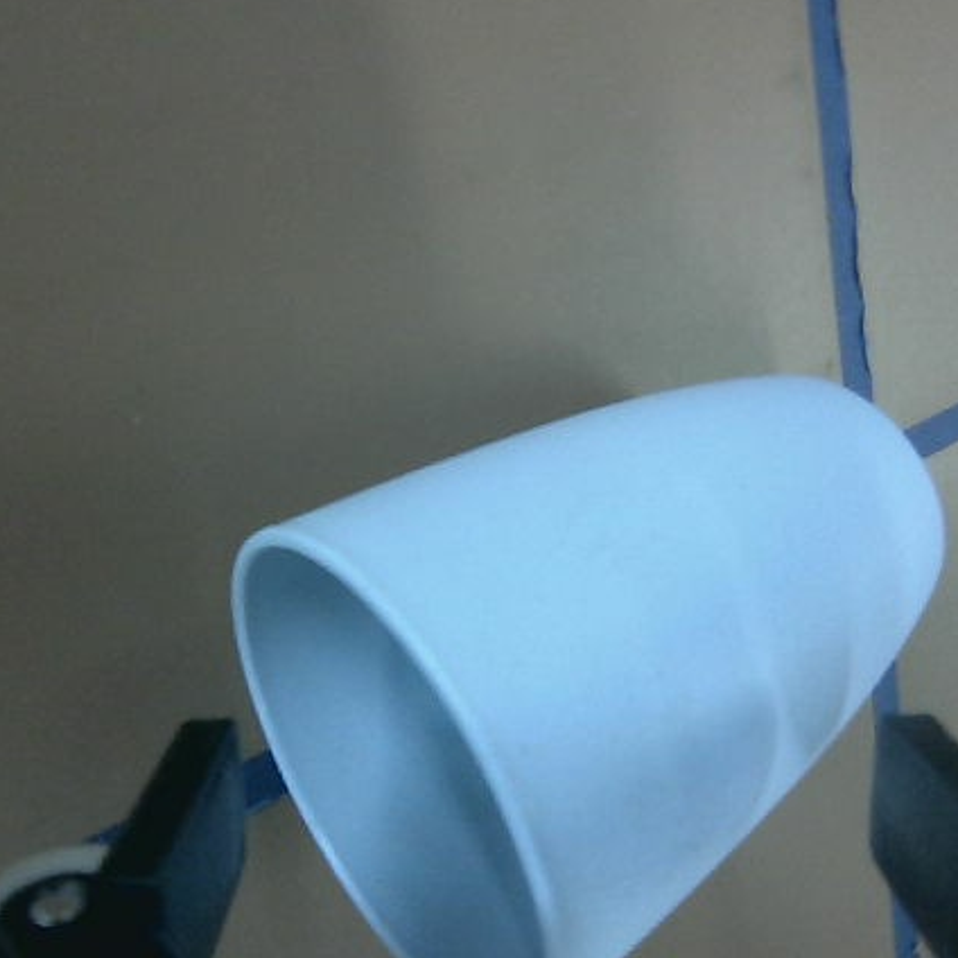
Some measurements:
### Work out how much the end effector should move sideways and vertically to point at the cup.
(a) 3 mm left; 25 mm up
(b) 3 mm left; 25 mm down
(a) 3 mm left; 25 mm up

